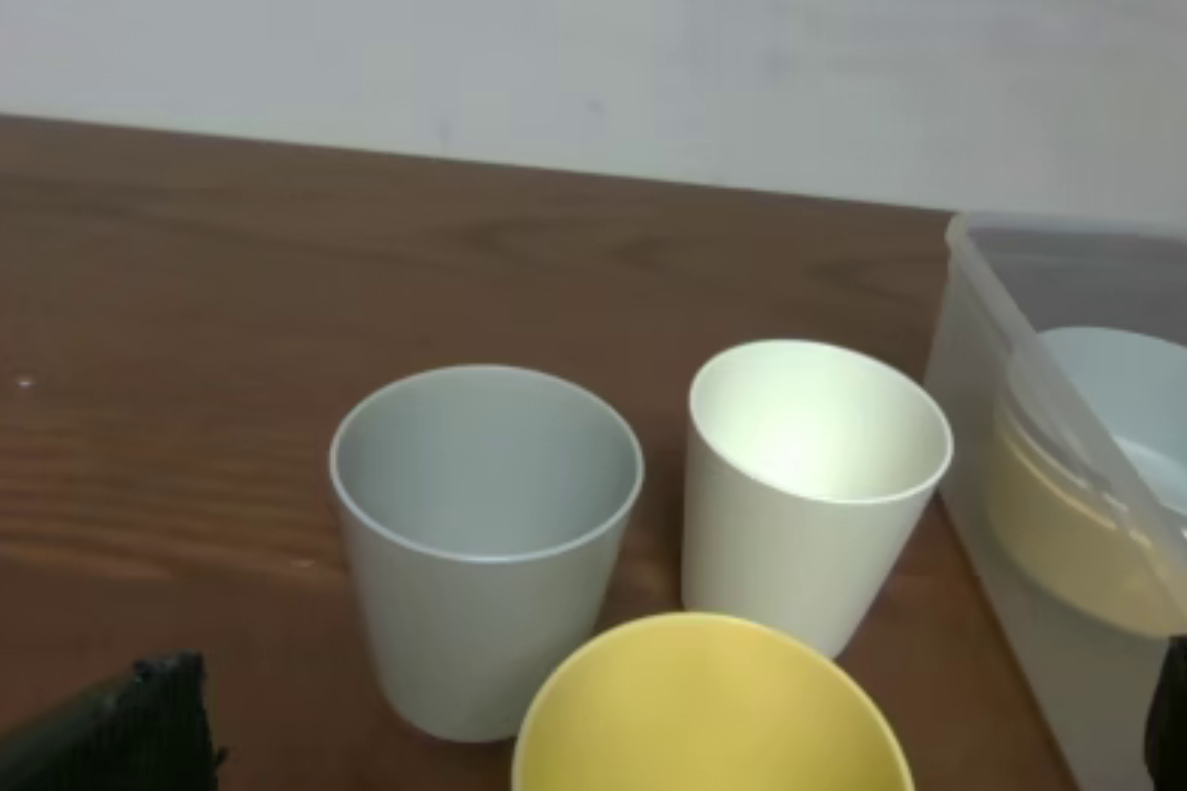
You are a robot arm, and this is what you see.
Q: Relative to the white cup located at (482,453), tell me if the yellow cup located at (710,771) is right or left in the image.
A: Right.
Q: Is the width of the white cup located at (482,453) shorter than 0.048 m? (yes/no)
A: No.
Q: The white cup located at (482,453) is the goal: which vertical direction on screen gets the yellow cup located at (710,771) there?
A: Up.
